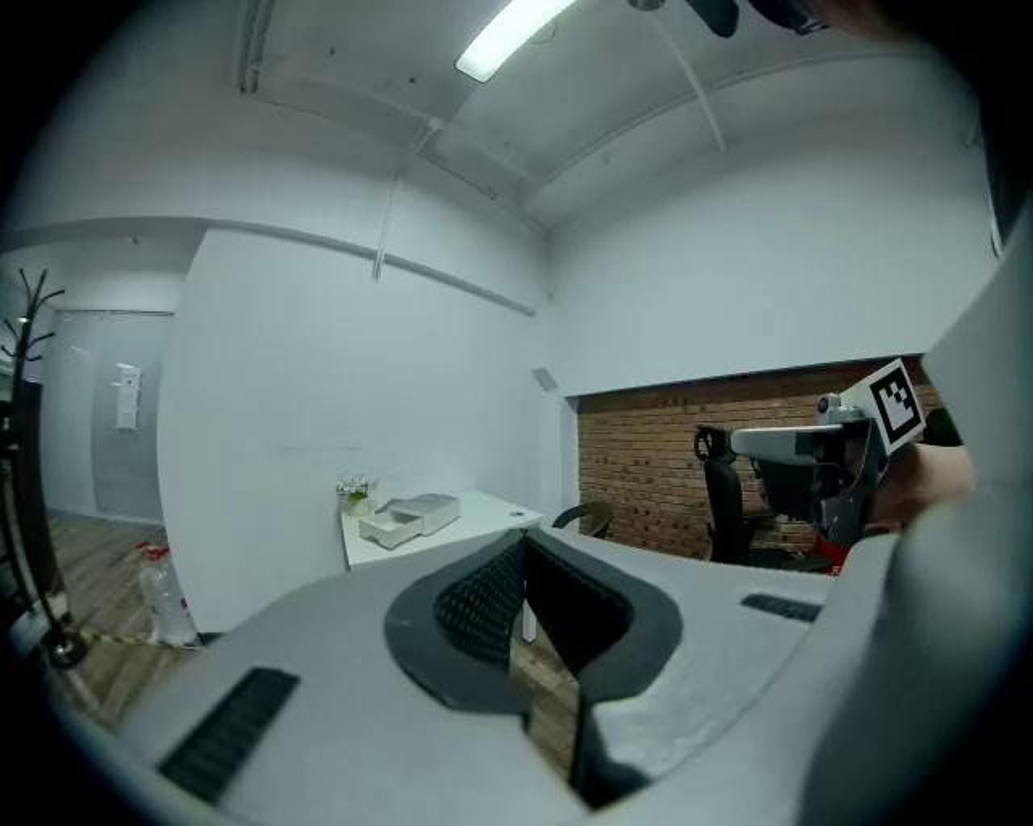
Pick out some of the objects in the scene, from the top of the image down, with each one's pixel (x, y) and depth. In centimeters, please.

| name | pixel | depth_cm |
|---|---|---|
| potted plant | [354, 492] | 91.9 |
| black office chair | [601, 515] | 145.6 |
| black office chair | [731, 533] | 70.5 |

